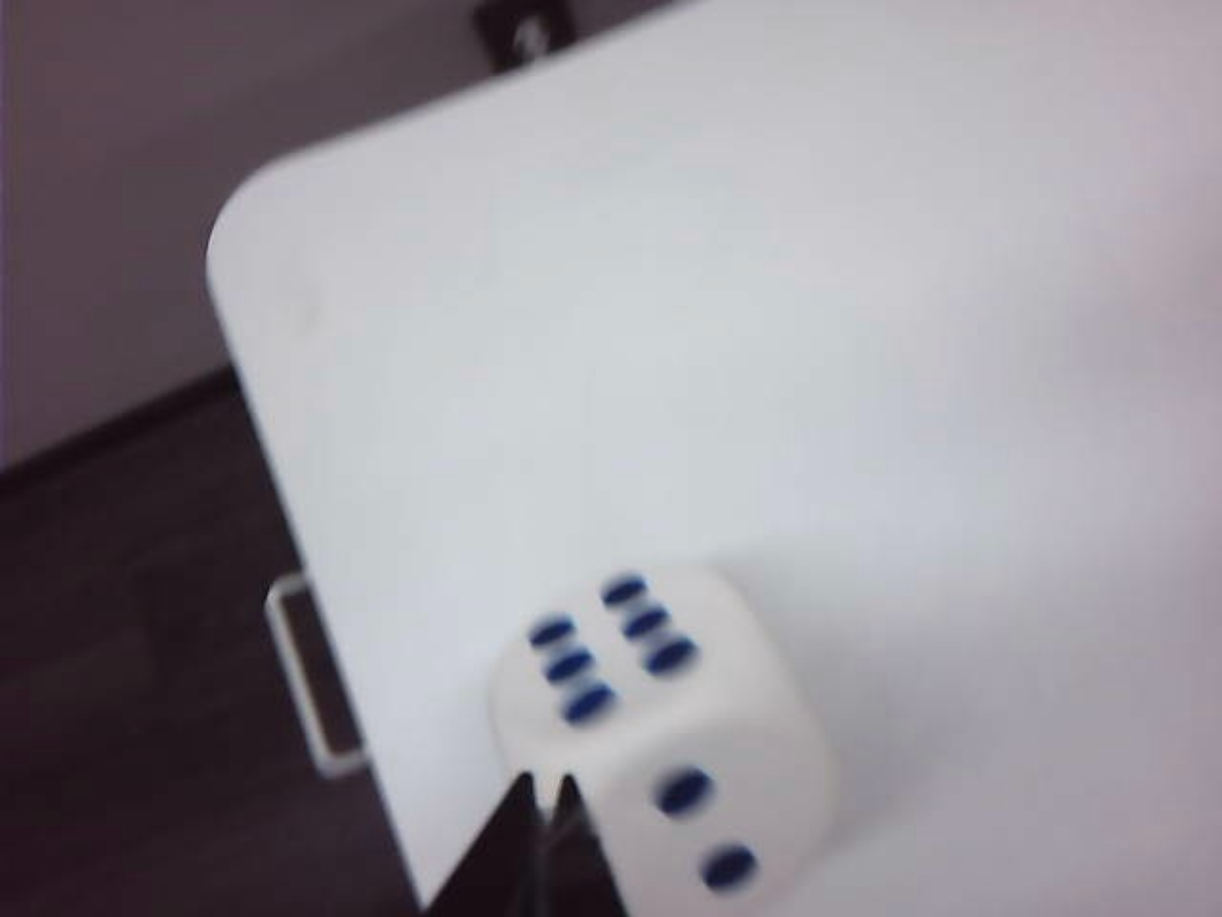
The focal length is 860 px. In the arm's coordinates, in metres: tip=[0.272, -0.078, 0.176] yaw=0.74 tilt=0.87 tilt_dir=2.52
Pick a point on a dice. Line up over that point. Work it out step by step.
Dice: at (659, 736)
Where the gripper would land: (707, 789)
Offset right in the image ~ -0.010 m
Offset up in the image ~ 0.012 m
Image right, in the arm's axes = (cos(yaw), sin(yaw)) = (cos(0.74), sin(0.74)) = (0.738, 0.674)
Image up, in the arm's axes = (-sin(yaw), cos(yaw)) = (-0.674, 0.738)
Move = offset right * image right + offset up * image up = -0.010 * (0.738, 0.674) + 0.012 * (-0.674, 0.738) = (-0.015, 0.002) m
Goal = tip + move = (0.272, -0.078) + (-0.015, 0.002) = (0.257, -0.076) m
Length of the move = sqrt((-0.015)**2 + 0.002**2) = 0.015 m
Lined up before moving (within 0.02 m)? 0.015 < 0.02, so yes
